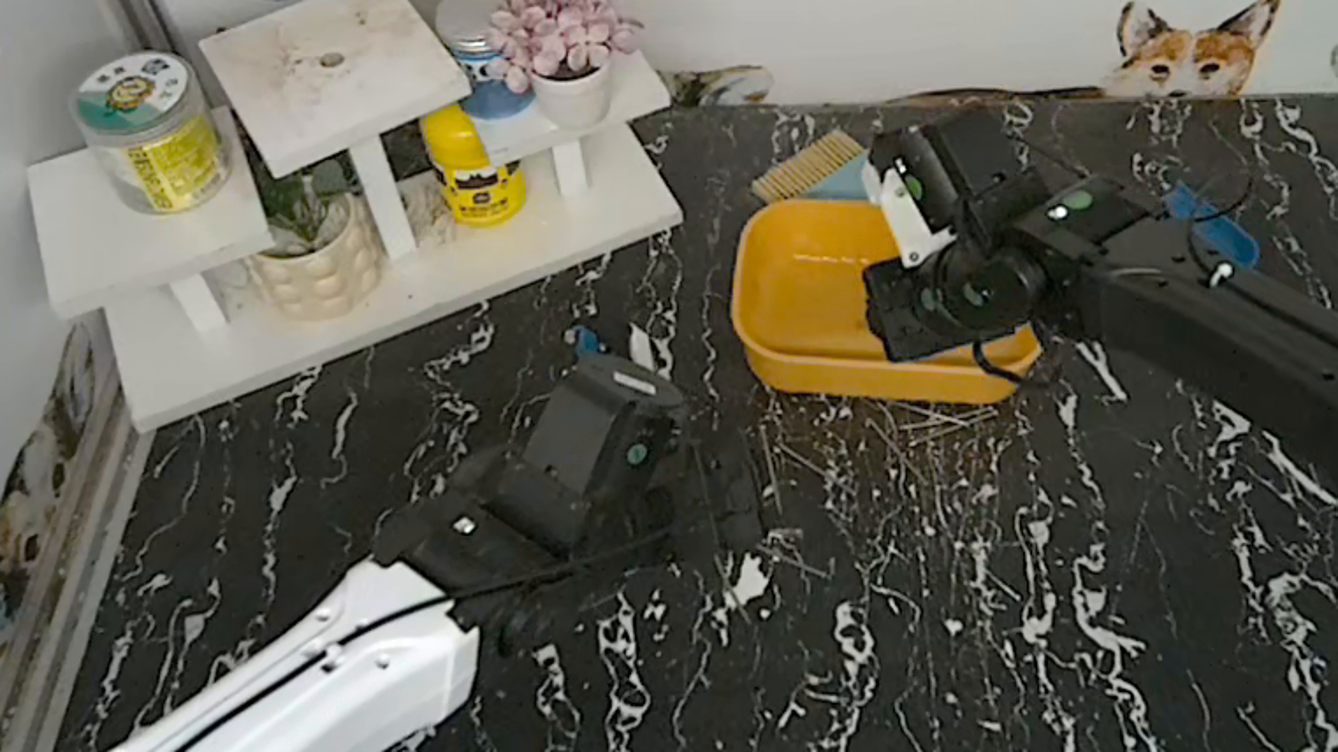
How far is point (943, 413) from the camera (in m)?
1.02
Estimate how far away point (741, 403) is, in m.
1.04
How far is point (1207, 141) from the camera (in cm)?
123.0
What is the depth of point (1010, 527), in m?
0.96
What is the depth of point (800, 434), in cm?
102.3
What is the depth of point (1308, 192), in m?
1.19
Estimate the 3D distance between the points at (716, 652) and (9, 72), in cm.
65.0
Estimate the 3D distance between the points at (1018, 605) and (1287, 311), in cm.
41.5
